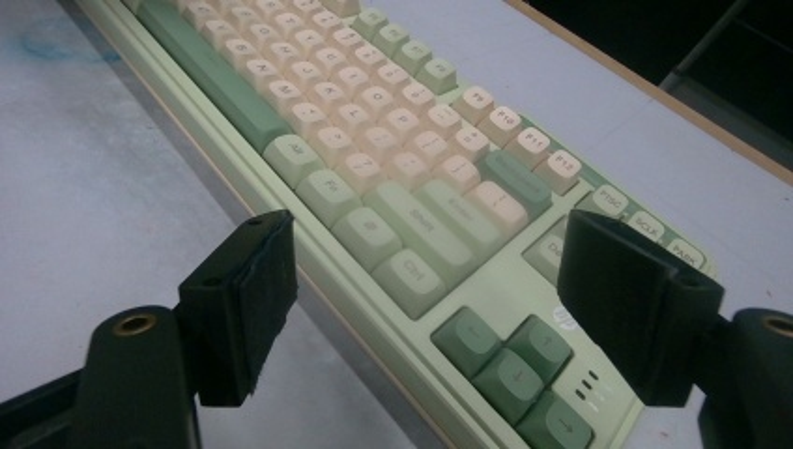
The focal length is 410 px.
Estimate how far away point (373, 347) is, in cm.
14.3
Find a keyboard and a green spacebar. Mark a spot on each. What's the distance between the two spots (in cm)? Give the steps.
Keyboard: at (339, 124), depth ≈ 18.8 cm
Green spacebar: at (245, 109), depth ≈ 17.6 cm
Gap in the image plane ≈ 3.9 cm
Depth gap = 18.8 - 17.6 = 1.2 cm
Straight-line distance = √(gap in the image plane² + depth gap²) = √(3.9² + 1.2²) = 4.1 cm
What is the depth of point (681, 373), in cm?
7.0
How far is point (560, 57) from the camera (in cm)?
38.3
